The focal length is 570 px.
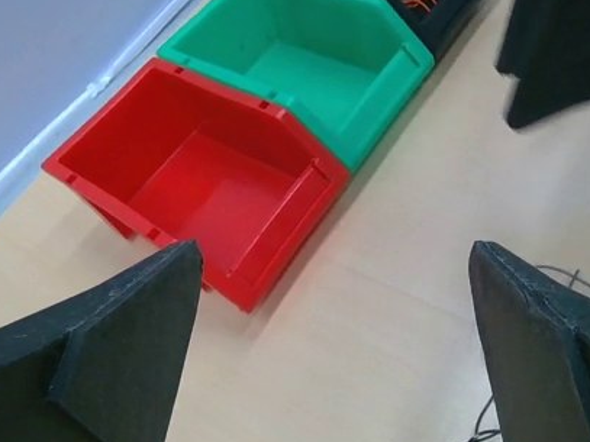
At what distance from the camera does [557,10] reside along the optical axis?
209 millimetres

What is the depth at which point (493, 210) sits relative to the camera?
0.381 meters

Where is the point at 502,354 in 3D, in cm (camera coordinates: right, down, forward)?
(4.4, 2.8, 11.8)

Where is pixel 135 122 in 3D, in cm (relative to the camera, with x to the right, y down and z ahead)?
(-12.3, -7.7, 45.1)

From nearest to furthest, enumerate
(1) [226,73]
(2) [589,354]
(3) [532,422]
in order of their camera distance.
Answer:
(2) [589,354]
(3) [532,422]
(1) [226,73]

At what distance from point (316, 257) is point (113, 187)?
0.176 meters

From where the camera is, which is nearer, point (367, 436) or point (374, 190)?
point (367, 436)

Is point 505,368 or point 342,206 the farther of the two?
point 342,206

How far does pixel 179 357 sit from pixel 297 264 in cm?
27.0

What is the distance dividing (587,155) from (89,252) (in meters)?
0.386

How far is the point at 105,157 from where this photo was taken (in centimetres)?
44.4

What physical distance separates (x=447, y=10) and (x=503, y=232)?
0.190 m

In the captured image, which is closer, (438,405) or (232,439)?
(438,405)

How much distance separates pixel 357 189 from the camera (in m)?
0.424

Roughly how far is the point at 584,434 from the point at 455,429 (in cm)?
26.6

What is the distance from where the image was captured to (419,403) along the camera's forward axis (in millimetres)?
332

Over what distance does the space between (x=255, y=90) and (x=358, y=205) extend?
4.34 inches

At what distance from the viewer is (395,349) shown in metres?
0.353

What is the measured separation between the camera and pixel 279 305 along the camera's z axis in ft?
1.292

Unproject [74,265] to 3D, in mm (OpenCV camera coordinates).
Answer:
(-171, 35, 466)

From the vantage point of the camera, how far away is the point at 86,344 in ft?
0.302

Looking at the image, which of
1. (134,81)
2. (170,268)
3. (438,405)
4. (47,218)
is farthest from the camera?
(47,218)

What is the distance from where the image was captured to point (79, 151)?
42.5 cm
